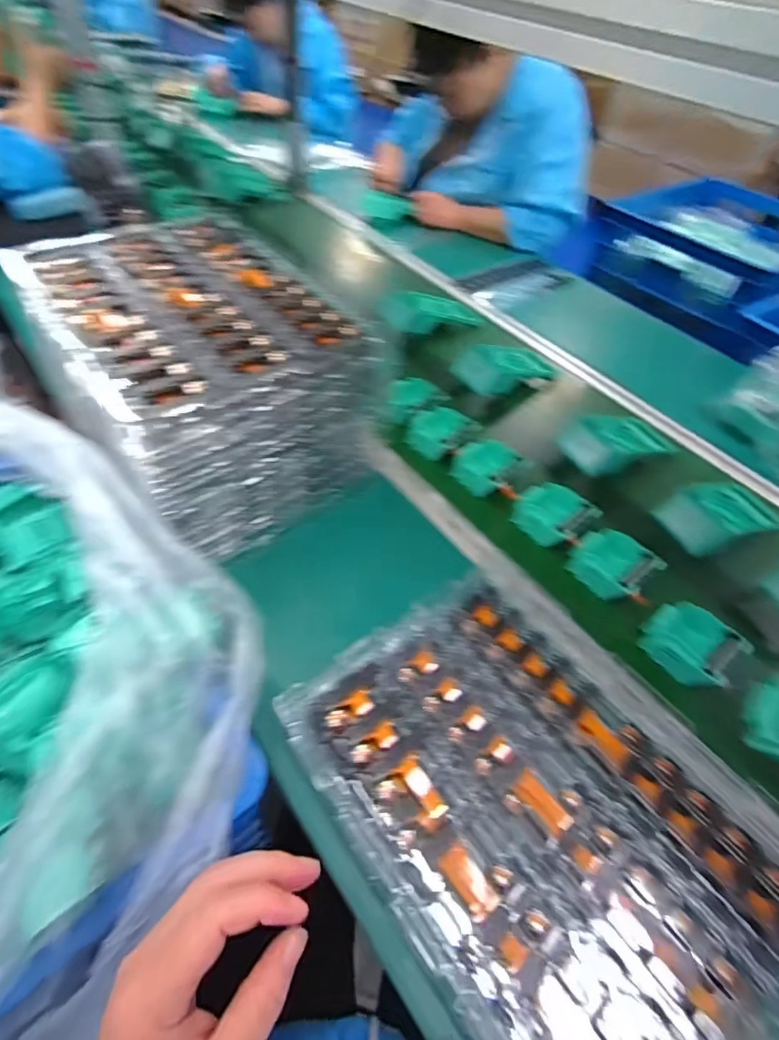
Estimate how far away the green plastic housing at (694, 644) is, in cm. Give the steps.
Edge pixels: (648, 618), (729, 680)
Real size ~ 10.9 cm
Size in pixels = sqrt((729 - 648)**2 + (680 - 618)**2) = 102 px
Focal length ~ 500 px
Distance = focal length * real size / size in pixels = 500 * 10.9 / 102 = 53.4 cm
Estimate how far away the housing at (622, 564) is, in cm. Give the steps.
Edge pixels: (581, 537), (639, 592)
Real size ~ 9.5 cm
Size in pixels = sqrt((639 - 581)**2 + (592 - 537)**2) = 80 px
Distance = focal length * real size / size in pixels = 500 * 9.5 / 80 = 59.4 cm
